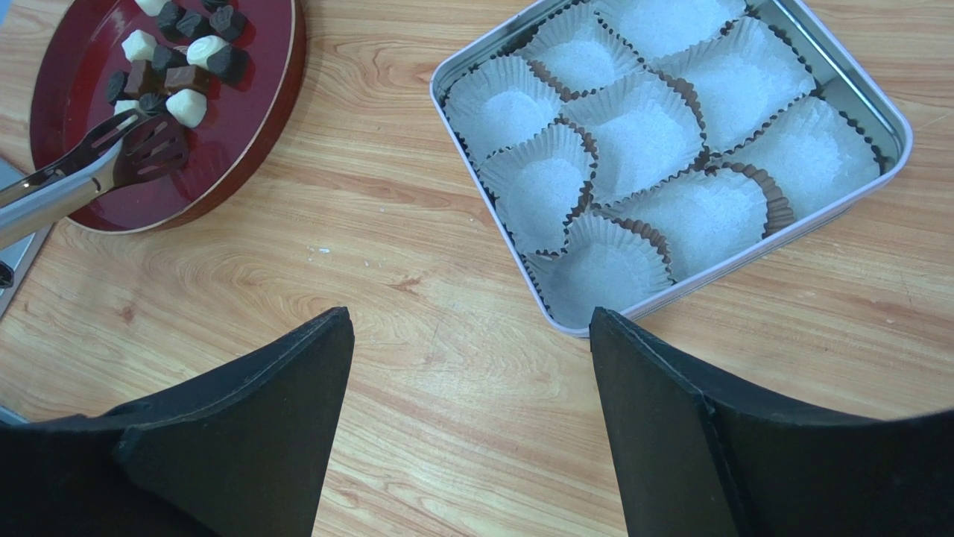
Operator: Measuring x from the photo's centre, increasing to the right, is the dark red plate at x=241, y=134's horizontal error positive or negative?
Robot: negative
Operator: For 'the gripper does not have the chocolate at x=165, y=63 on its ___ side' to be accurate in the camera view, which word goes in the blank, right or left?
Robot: right
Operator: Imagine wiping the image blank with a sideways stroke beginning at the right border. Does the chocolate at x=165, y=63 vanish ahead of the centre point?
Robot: no
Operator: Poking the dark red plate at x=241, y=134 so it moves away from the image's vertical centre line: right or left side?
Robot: right
